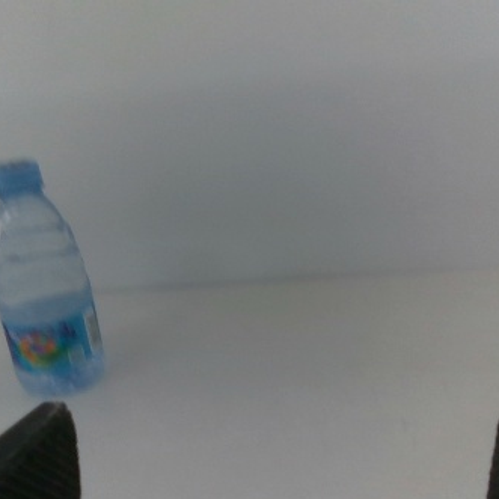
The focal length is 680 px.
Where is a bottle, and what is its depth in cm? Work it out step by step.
Location: (42, 285)
Edge pixels: (10, 162), (68, 392)
Apparent span = sqrt((68 - 10)^2 + (392 - 162)^2) = 237 px
Physical span ≈ 17.0 cm
Depth = focal length * physical span / apparent span = 680 * 17.0 / 237 = 48.8 cm
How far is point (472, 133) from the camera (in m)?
0.596
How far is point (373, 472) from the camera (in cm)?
39.7
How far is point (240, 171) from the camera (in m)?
0.619
